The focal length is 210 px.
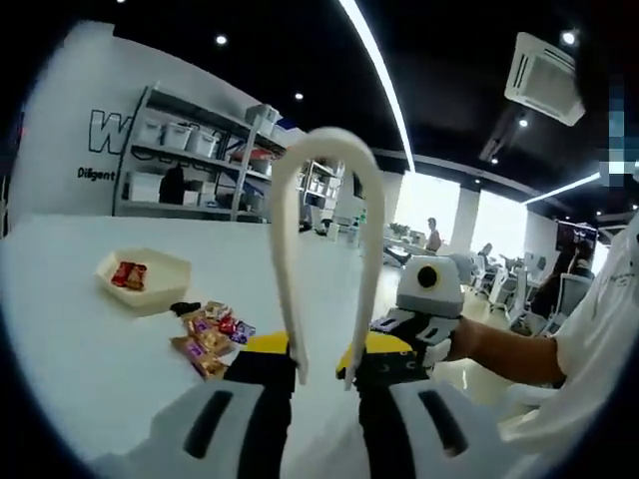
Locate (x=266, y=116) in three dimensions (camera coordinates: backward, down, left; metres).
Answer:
(-2.406, -1.669, 0.778)

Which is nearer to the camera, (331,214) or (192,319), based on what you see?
(192,319)

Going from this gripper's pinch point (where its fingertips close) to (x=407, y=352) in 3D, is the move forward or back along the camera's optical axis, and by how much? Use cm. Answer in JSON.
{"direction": "back", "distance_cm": 4.8}

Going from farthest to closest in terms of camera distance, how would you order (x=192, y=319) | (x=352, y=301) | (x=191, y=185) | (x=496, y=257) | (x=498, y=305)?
1. (x=496, y=257)
2. (x=498, y=305)
3. (x=191, y=185)
4. (x=352, y=301)
5. (x=192, y=319)

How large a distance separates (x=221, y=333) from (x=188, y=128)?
2117 millimetres

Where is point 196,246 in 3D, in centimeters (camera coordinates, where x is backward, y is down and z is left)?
(-57.7, 2.1, 40.3)

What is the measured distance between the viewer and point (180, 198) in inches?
76.06

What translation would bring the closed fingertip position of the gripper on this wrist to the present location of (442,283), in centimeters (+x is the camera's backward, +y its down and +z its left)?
(-6.1, -0.6, -12.3)

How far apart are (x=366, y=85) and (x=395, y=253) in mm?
2678

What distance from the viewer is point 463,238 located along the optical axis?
4429 millimetres

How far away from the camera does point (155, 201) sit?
157.1cm

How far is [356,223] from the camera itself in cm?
133.9

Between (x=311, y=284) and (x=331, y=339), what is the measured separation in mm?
235

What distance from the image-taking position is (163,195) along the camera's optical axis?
1784 millimetres

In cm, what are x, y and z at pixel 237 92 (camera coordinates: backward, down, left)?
(-239.1, -222.5, 130.5)

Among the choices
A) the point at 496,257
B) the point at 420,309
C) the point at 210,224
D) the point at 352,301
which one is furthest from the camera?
the point at 496,257

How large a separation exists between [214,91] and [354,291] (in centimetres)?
309.9

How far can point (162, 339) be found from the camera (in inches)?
7.18

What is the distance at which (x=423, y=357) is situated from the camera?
0.142 meters

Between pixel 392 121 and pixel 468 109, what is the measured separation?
150.7 cm

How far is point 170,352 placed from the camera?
169 millimetres

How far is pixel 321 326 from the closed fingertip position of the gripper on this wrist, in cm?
23.5

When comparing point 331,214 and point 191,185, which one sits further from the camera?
point 331,214

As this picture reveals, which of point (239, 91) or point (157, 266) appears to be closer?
point (157, 266)

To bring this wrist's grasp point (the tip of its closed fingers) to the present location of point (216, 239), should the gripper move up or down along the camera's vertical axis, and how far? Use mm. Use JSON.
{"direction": "up", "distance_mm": 55}

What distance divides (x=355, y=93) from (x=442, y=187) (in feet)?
11.449

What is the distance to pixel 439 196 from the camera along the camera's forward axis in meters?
4.828
